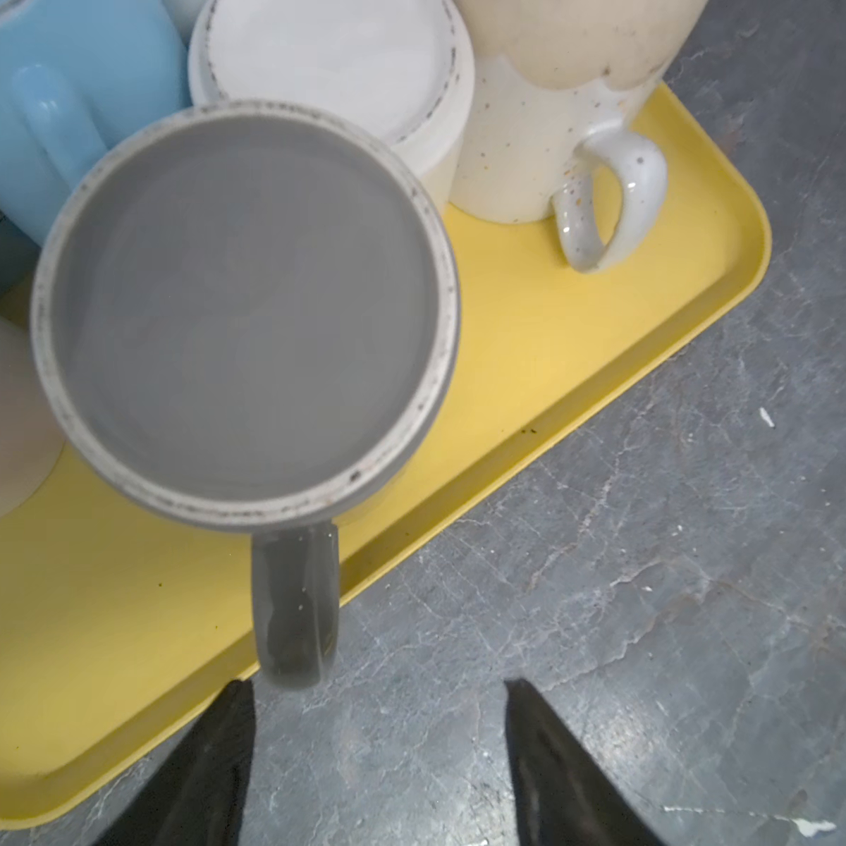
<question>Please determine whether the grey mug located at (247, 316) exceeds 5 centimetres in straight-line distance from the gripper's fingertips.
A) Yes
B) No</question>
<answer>A</answer>
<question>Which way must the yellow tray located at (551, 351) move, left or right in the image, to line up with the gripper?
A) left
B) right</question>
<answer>A</answer>
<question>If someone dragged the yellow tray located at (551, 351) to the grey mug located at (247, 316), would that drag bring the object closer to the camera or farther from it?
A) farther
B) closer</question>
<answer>B</answer>
